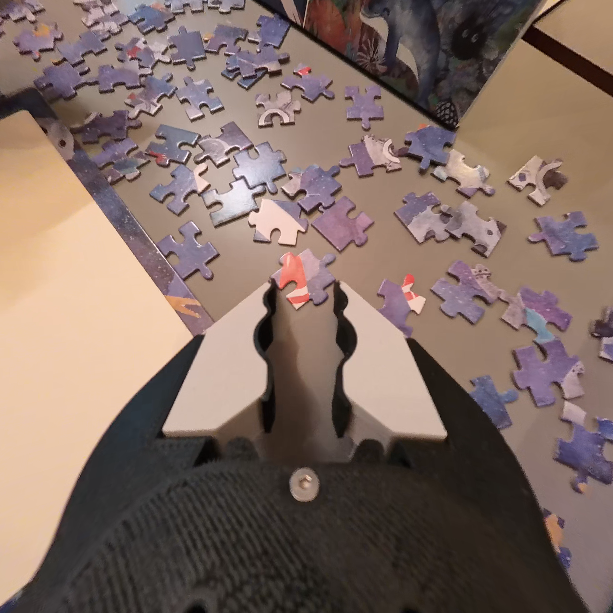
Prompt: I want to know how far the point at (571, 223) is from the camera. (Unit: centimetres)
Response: 16.5 centimetres

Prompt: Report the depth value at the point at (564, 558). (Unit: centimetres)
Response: 11.9 centimetres

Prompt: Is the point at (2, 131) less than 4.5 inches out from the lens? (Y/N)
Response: N

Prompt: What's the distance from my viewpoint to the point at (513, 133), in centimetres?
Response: 18.6 centimetres

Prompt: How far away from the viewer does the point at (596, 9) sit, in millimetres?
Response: 220 millimetres

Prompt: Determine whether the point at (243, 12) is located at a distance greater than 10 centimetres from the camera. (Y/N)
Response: Y

